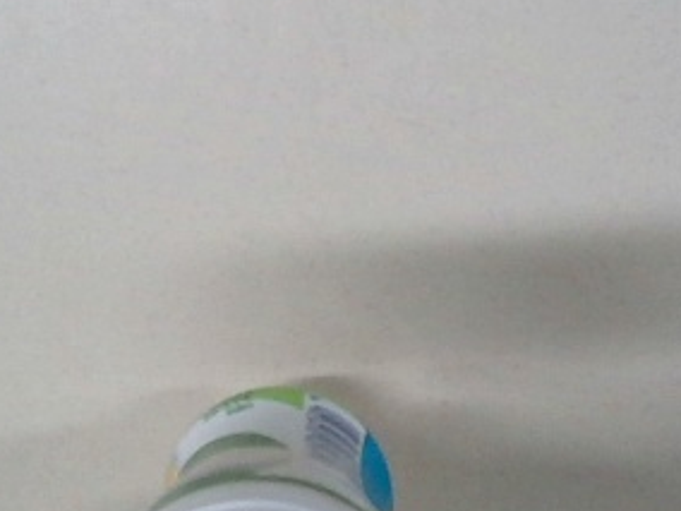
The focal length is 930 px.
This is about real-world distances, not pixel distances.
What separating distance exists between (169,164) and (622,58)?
0.114 metres

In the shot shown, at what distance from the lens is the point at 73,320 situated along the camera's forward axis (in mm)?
239

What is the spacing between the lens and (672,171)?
0.748 feet

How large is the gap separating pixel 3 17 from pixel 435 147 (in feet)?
0.367

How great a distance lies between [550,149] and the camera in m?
0.228

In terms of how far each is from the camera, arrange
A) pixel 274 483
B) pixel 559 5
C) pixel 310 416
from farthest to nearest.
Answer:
pixel 559 5
pixel 310 416
pixel 274 483

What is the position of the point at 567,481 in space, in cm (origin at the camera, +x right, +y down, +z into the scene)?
(5.9, 5.9, 24.1)

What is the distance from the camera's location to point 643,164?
0.228 meters

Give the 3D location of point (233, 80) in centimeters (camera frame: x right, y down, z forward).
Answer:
(-2.6, -4.3, 22.9)

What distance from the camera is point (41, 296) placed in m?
0.238

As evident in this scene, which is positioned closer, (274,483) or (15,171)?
(274,483)

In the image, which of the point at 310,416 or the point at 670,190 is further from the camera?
the point at 670,190

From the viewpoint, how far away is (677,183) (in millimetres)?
229

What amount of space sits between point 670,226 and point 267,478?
132 mm

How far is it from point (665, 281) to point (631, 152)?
0.034 m

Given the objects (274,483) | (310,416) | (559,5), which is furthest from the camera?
(559,5)

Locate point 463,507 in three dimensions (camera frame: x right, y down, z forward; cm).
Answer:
(3.2, 6.6, 24.3)

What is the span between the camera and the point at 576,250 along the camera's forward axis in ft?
0.761

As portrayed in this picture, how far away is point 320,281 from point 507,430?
62 mm

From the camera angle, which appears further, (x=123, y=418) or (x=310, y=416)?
(x=123, y=418)

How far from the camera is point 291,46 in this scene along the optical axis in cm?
22.7

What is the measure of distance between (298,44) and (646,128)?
0.087 m

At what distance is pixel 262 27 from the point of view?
0.227 metres
